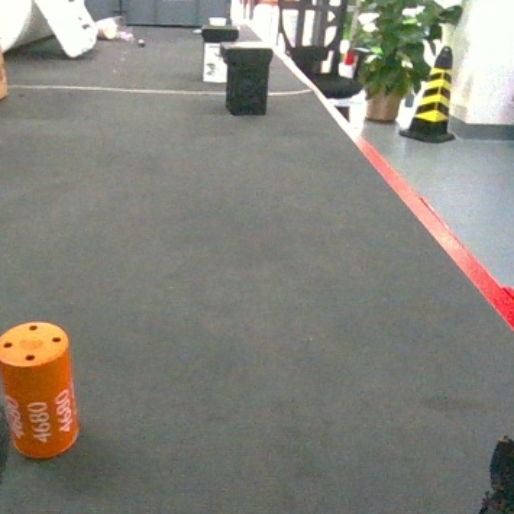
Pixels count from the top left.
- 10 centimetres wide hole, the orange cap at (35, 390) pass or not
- Yes.
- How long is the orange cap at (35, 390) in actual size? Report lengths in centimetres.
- Around 8.9 centimetres long.
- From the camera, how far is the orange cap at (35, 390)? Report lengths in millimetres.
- About 351 millimetres from the camera.
